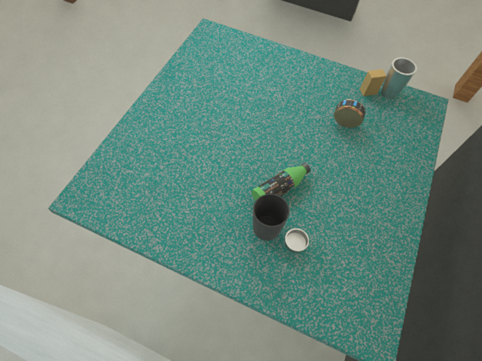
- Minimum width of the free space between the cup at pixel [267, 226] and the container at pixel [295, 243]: 0.6 in
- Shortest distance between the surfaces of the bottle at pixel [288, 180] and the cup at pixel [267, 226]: 0.4 in
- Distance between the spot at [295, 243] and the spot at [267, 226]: 5.1 in
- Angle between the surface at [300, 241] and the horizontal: 1 degree
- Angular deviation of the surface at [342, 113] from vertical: 0 degrees
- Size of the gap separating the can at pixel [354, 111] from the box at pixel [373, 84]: 4.4 in
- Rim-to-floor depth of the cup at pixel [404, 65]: 4.1 in
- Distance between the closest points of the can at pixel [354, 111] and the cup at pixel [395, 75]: 5.5 in
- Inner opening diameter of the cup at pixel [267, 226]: 3.0 in
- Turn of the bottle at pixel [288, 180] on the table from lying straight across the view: 36 degrees
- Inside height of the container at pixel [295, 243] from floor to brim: 0.8 in
